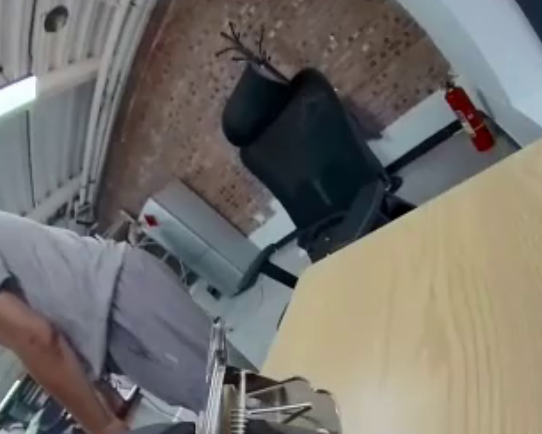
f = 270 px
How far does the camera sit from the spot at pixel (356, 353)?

10.9 inches

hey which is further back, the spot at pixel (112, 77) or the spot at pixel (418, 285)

The spot at pixel (112, 77)

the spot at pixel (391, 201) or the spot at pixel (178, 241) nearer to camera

The spot at pixel (391, 201)

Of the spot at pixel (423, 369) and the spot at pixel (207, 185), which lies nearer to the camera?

The spot at pixel (423, 369)

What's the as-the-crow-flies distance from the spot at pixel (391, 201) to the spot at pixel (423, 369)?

24.6 inches

